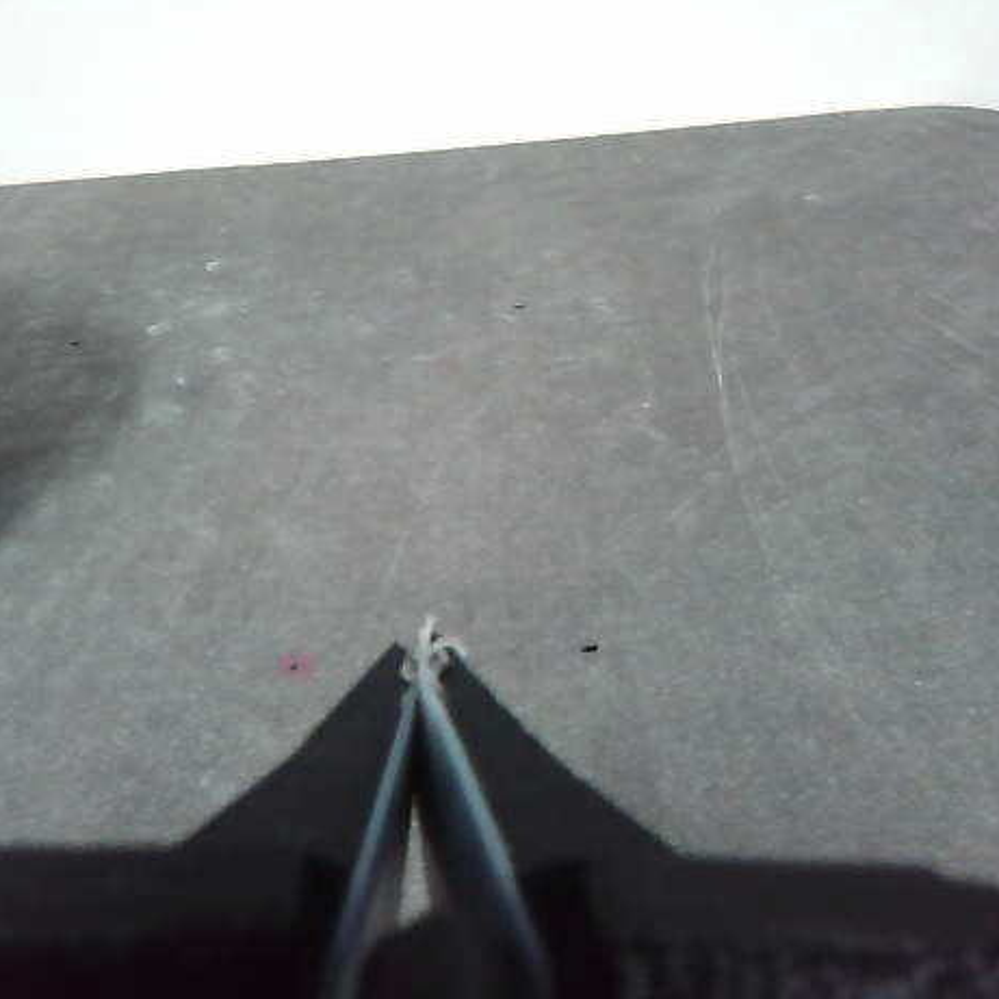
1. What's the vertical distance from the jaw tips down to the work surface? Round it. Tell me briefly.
The fingertips are 0.11 m off the work surface.
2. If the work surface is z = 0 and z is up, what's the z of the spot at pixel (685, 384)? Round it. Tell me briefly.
The spot at pixel (685, 384) is 0.00 m above the work surface.
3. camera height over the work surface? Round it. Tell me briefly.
The lens's height over the work surface is 0.21 m.
